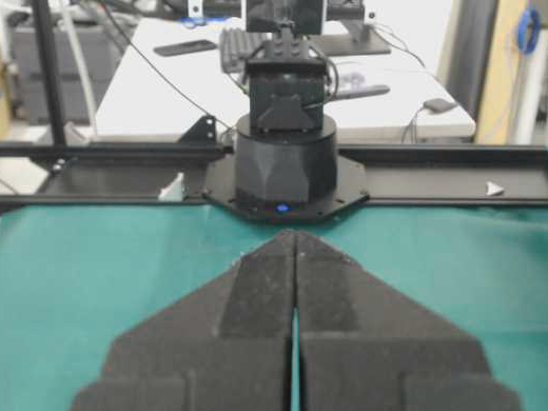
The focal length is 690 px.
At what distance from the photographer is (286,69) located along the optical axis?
2.366 feet

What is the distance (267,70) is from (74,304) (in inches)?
12.00

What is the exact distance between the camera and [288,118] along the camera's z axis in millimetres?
750

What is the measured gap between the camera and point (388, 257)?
72.0 centimetres

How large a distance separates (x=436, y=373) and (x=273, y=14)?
653mm

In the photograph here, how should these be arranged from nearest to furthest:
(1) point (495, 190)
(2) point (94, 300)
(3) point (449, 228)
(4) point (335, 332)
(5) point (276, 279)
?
(4) point (335, 332)
(5) point (276, 279)
(2) point (94, 300)
(3) point (449, 228)
(1) point (495, 190)

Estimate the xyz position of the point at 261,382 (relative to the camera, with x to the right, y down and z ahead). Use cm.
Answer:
(-0.2, 2.2, 8.7)

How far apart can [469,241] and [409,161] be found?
0.720 ft

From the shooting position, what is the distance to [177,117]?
110.9cm

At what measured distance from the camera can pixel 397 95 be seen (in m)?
1.216

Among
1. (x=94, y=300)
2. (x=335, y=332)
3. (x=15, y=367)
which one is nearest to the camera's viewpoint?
(x=335, y=332)

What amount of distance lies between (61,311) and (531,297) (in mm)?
445

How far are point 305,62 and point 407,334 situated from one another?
642 mm

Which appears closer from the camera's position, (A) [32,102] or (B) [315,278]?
(B) [315,278]

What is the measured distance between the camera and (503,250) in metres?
0.734

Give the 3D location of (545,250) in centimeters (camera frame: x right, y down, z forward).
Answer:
(29.5, 4.9, 73.4)

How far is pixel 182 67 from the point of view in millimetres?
1348

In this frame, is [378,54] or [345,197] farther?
[378,54]

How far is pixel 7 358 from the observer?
572mm

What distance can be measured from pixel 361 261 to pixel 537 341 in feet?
0.636

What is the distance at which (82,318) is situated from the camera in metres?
0.621

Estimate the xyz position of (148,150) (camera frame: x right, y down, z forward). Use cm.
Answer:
(-17.1, -7.5, 93.9)
